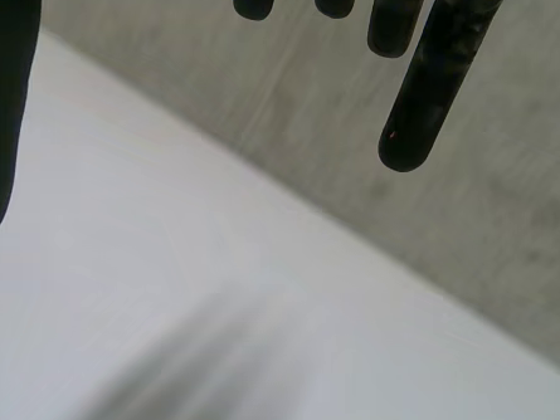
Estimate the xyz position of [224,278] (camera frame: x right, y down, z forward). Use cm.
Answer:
(-5.0, 6.1, 44.4)

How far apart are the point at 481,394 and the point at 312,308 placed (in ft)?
0.61

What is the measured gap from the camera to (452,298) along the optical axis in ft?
2.24

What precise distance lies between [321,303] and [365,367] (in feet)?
0.25

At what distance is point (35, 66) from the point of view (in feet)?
2.14

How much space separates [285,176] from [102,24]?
1.297ft

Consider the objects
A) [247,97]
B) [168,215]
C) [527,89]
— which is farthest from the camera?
[247,97]

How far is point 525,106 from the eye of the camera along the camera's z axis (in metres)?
0.60

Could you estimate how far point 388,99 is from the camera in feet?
2.15

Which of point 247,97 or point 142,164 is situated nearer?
point 142,164

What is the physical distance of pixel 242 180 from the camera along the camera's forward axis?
0.67 metres

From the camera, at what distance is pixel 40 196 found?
409 millimetres

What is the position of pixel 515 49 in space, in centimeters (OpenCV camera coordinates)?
(27.4, -18.8, 59.2)

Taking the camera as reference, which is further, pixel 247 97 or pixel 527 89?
pixel 247 97

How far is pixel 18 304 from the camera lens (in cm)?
30.4

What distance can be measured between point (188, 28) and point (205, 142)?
0.18 metres

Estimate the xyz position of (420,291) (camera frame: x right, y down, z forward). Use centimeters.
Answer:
(17.7, 10.2, 64.9)

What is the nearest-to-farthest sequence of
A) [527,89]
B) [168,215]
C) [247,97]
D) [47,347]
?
[47,347], [168,215], [527,89], [247,97]

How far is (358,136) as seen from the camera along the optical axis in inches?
26.79

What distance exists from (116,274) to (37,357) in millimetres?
102

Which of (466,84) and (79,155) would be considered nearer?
(79,155)

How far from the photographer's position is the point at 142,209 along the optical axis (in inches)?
18.67

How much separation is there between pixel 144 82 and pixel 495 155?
523 millimetres
